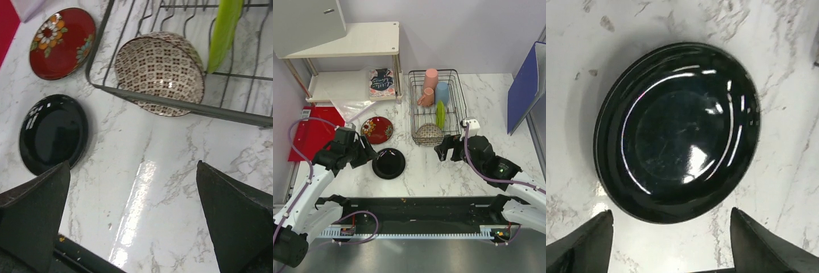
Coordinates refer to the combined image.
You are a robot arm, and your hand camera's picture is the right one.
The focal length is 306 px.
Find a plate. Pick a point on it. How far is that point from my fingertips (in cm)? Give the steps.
Where the fingertips would meet: at (670, 217), depth ≈ 14.9 cm
Plate: at (677, 131), depth ≈ 25.1 cm
Ahead = object depth - fingertip depth = 25.1 - 14.9 = 10.2 cm
Right of the fingertips ≈ 0.5 cm
Down from the fingertips ≈ -5.8 cm
Straight-line distance = √(ahead² + right² + down²) = √(10.2² + 0.5² + (-5.8)²) = 11.7 cm
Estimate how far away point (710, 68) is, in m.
0.234
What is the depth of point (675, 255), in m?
0.315
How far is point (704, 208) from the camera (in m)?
0.281
